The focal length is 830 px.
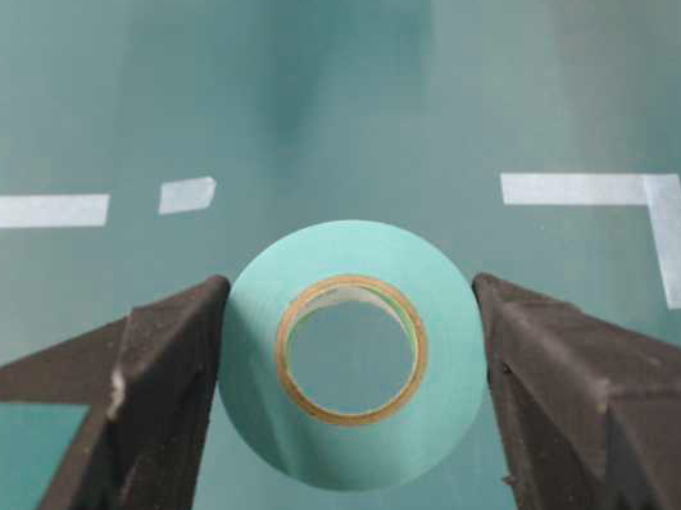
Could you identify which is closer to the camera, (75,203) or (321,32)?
(75,203)

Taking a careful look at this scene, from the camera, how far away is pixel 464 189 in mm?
409

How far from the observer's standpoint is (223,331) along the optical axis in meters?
0.147

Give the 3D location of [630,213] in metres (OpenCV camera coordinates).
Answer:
(0.139, -0.020, 0.401)

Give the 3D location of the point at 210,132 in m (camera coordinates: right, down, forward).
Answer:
(-0.066, -0.063, 0.427)

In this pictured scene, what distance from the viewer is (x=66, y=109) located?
1.427 feet

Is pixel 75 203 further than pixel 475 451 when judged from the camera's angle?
Yes

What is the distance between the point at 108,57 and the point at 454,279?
0.344m

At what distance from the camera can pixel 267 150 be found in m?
0.421

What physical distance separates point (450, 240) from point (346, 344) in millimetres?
73

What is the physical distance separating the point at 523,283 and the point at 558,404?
0.279 meters

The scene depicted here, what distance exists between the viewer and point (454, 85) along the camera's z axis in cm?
44.1

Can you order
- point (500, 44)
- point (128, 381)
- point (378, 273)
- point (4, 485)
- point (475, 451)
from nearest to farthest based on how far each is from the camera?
point (4, 485) < point (128, 381) < point (378, 273) < point (475, 451) < point (500, 44)

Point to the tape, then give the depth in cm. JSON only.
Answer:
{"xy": [352, 382], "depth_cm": 36.1}

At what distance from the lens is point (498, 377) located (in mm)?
139

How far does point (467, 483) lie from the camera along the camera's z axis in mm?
339

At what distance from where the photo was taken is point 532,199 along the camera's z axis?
40.6 cm

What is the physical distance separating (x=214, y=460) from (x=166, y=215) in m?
0.124
